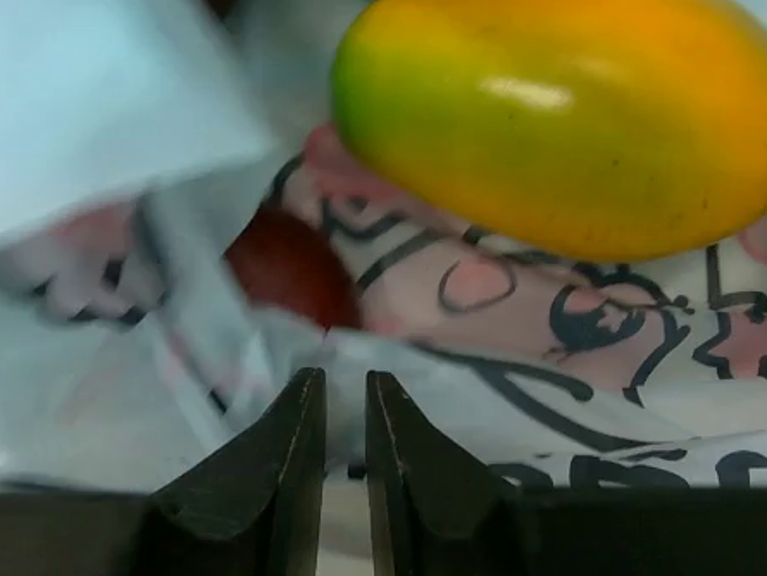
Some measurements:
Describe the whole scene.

A smooth yellow-orange fruit with a green tinge, which looks like a mango, lies on crumpled pale plastic printed with black cartoon-like lines and pink patches. A dark reddish-brown rounded object is partly hidden by the plastic to the fruit's lower left. Two dark gripper fingers reach in from the bottom edge, and a blurry whitish sheet covers the upper left.

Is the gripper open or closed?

The gripper is slightly open, with a narrow gap between its fingertips.

Which side would I find the yellow-orange mango at pixel column 566, row 111 on relative to my fingers, left or right?

Right.

Along the gripper's forward direction, how far do the fingertips have left to the yellow-orange mango at pixel column 566, row 111 (m)?

About 0.041 m.

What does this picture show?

It shows a gripper's dark fingers near a yellow-orange, mango-like fruit and a partly covered reddish-brown object among crumpled printed plastic.

